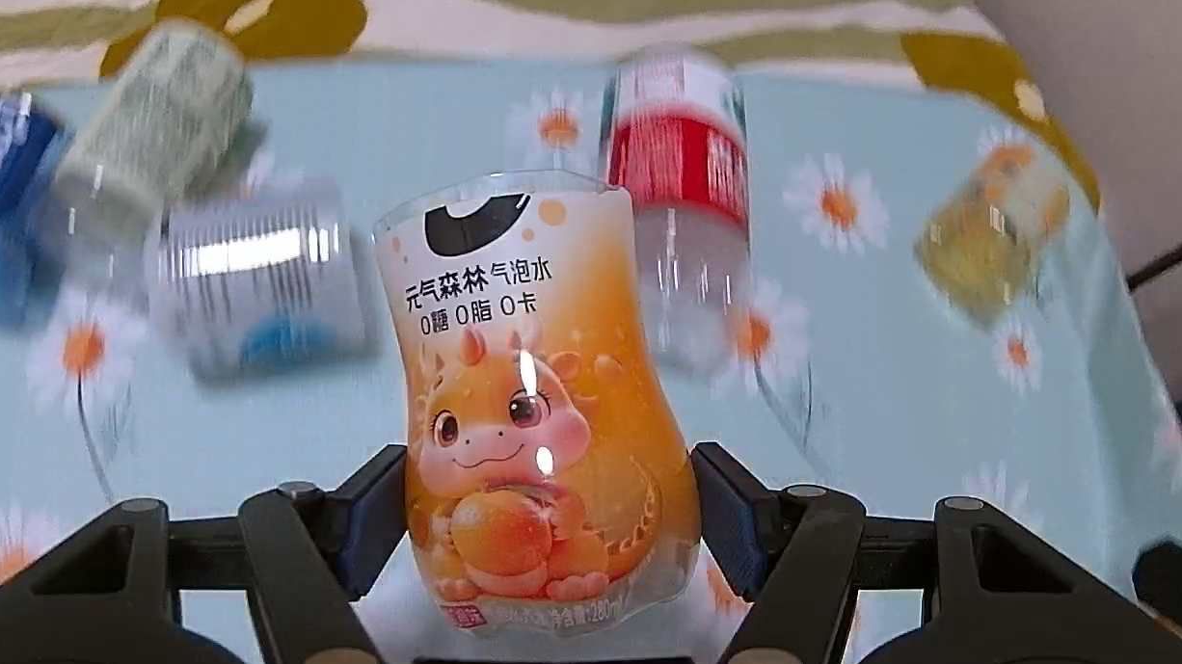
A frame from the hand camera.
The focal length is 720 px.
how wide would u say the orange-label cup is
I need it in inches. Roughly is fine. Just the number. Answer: 2
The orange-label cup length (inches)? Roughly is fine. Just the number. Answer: 3
